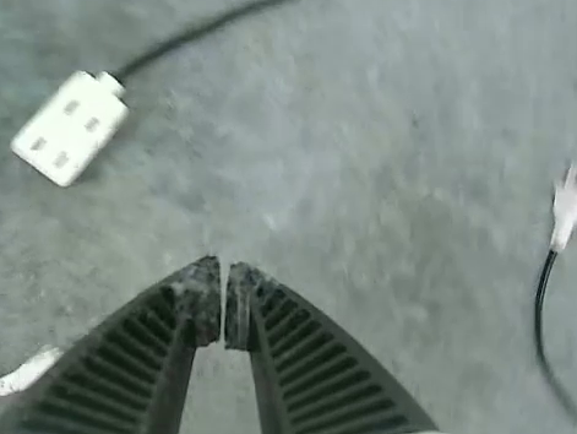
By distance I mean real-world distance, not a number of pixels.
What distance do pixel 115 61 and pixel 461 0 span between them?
20.4 centimetres

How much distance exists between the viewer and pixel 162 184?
0.928 ft

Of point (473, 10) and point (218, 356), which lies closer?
point (218, 356)

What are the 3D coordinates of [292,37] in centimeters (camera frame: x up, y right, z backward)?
(9.8, 0.2, -29.7)

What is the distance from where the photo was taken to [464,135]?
0.335m

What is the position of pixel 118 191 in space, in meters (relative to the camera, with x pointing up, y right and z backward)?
(0.013, -0.086, -0.276)

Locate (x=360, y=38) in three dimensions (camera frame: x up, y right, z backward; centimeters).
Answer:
(10.1, 4.1, -31.0)

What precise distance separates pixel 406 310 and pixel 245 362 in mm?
99

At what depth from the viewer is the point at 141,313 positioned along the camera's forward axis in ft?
0.346

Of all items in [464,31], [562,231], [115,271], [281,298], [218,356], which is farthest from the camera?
[562,231]

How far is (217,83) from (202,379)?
0.157 m

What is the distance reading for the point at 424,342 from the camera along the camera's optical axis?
13.27 inches

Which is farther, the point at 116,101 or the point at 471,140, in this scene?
the point at 471,140

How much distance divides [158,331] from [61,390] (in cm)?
2.2

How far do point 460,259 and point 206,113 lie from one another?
17.5 centimetres

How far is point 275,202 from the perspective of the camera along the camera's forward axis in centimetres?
30.1

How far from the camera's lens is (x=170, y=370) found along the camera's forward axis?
0.315 feet

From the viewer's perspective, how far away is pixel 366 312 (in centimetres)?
32.4

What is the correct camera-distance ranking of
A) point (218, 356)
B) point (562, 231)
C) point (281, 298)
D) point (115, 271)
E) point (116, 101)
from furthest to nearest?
1. point (562, 231)
2. point (218, 356)
3. point (115, 271)
4. point (116, 101)
5. point (281, 298)

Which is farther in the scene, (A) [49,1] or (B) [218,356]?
(B) [218,356]

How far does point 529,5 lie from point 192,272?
0.317 meters

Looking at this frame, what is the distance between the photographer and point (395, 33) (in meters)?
0.316

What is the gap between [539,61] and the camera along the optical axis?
347 mm
